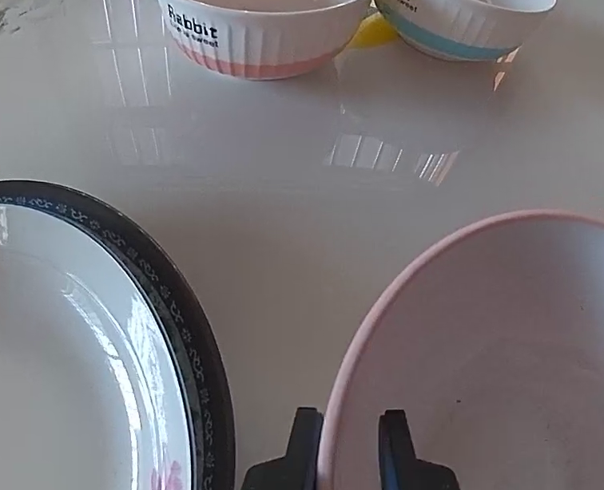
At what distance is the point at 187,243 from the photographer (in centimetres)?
20.0

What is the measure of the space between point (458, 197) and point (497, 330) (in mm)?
93

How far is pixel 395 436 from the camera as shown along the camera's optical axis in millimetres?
98

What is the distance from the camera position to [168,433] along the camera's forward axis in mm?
134

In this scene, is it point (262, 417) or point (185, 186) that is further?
point (185, 186)

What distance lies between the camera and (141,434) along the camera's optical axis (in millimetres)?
143

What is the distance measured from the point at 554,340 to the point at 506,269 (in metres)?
0.041

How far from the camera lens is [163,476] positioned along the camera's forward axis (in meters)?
0.132

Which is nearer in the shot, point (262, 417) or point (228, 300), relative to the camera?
point (262, 417)

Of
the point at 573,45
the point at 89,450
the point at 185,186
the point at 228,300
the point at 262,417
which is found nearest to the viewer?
the point at 89,450

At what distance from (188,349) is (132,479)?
48 millimetres

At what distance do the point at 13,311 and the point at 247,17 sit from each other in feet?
0.481

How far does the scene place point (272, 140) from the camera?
9.11 inches

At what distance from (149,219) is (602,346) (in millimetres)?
187

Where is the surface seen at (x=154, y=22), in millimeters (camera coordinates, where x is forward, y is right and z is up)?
(271, -92, 138)

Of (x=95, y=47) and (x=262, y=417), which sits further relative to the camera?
(x=95, y=47)

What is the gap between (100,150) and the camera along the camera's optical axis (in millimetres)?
220

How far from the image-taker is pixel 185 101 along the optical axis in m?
0.239

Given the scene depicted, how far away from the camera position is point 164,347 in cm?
13.9

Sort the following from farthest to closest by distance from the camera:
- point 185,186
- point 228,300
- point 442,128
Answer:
point 442,128 > point 185,186 > point 228,300

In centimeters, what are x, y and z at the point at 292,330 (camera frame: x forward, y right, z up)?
(18.6, -0.4, -3.3)

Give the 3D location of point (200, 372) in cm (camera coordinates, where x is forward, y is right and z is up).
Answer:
(14.2, -3.1, -3.8)

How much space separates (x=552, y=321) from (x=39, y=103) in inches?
10.43
